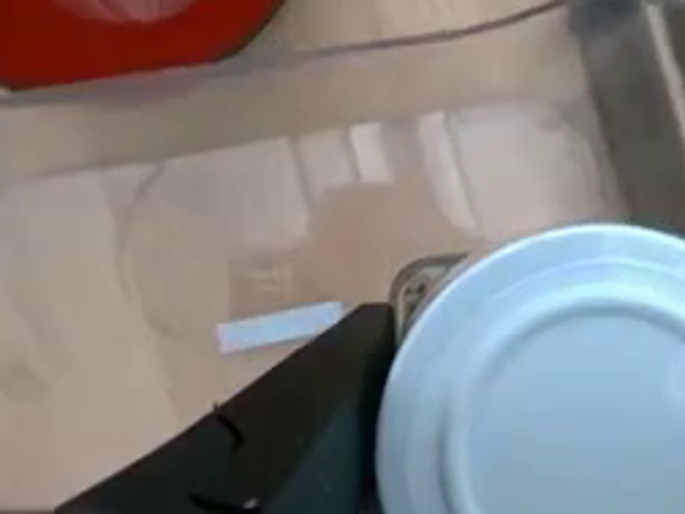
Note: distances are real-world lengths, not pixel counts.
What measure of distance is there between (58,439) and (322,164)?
0.114 metres

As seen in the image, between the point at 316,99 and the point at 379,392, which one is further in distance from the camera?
the point at 316,99

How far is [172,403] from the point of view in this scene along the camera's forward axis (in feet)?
0.935

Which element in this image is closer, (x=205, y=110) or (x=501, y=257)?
(x=501, y=257)

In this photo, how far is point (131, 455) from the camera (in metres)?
0.286

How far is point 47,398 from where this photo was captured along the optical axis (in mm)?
286

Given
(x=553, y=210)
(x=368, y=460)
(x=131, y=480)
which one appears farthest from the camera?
(x=553, y=210)

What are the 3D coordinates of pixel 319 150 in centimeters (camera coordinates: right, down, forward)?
(-0.6, -3.4, 28.3)

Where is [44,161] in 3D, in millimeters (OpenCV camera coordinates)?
(-89, -30, 284)

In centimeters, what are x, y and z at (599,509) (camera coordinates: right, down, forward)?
(2.4, 2.3, 8.0)

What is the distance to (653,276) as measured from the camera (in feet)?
0.266

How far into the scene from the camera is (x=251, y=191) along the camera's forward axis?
28.3cm

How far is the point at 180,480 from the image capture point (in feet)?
0.219

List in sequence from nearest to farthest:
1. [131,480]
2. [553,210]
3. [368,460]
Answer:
[131,480], [368,460], [553,210]

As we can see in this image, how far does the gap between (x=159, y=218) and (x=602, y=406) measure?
8.63 inches

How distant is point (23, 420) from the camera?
0.286 metres

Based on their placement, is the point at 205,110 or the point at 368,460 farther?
the point at 205,110

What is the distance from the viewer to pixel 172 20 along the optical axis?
24.0 centimetres

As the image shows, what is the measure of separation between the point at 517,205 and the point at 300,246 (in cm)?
7.1

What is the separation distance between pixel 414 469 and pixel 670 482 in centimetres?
2.4

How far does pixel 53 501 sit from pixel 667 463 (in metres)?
0.242

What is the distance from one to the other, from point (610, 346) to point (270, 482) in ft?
0.114

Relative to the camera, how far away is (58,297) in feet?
0.935
